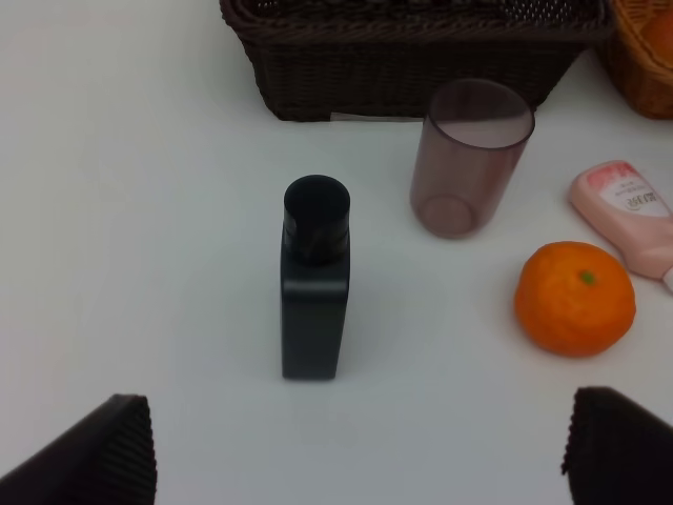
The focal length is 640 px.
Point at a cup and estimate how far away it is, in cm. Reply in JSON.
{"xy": [468, 158], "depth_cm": 38.8}
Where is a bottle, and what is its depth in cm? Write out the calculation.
Pixel: (313, 278)
Edge pixels: (280, 277), (349, 277)
Size in pixels = 349 − 280 = 69 px
Physical size ≈ 3.3 cm
Distance from the camera = focal length × physical size ÷ size in pixels = 640 × 3.3 ÷ 69 = 30.6 cm
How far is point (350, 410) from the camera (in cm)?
38.7
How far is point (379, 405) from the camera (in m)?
0.391
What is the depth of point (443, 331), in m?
0.426
